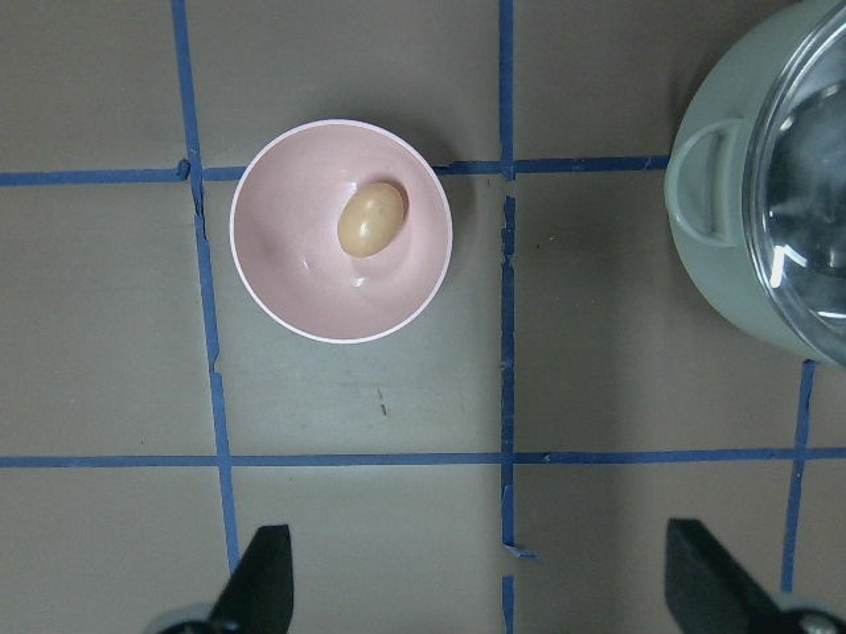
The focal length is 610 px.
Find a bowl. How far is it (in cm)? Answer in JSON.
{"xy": [331, 296], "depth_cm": 46.3}
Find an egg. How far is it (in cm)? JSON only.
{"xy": [374, 211], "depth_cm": 43.4}
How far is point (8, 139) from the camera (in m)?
0.463
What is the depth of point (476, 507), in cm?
52.0
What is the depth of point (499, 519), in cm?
52.2
